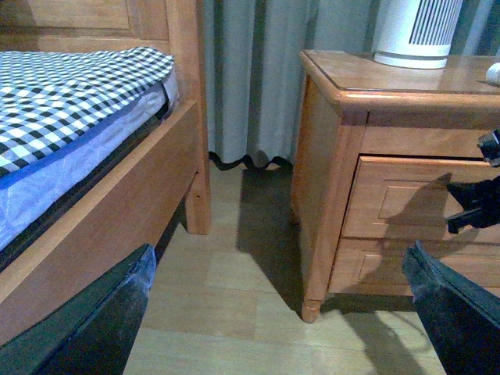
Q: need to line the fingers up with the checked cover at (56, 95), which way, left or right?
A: Should be left.
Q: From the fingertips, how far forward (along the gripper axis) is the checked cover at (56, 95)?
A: 27.2 centimeters forward.
